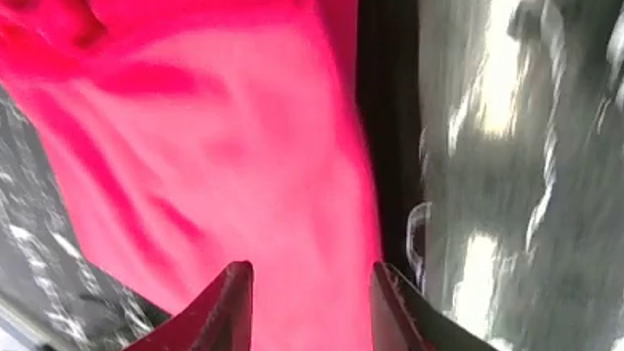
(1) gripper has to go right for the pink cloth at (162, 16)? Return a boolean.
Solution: False
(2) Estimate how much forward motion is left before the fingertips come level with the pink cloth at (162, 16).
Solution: 3.5in
